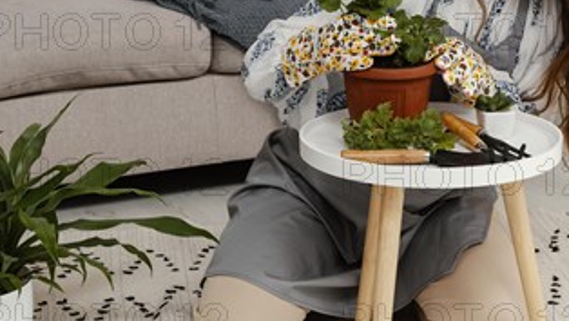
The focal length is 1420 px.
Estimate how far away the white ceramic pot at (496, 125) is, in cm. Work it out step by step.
Edge pixels: (477, 119), (516, 119)
True size parallel to the image plane: about 6.5 cm
Apparent size = 516 - 477 = 39 px
Depth = focal length * true size / apparent size = 1420 * 6.5 / 39 = 236.7 cm
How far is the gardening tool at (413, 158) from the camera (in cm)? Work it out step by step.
Edge pixels: (342, 157), (505, 160)
True size parallel to the image plane: about 25.6 cm
Apparent size = sqrt((505 - 342)^2 + (160 - 157)^2) = 163 px
Depth = focal length * true size / apparent size = 1420 * 25.6 / 163 = 223.0 cm
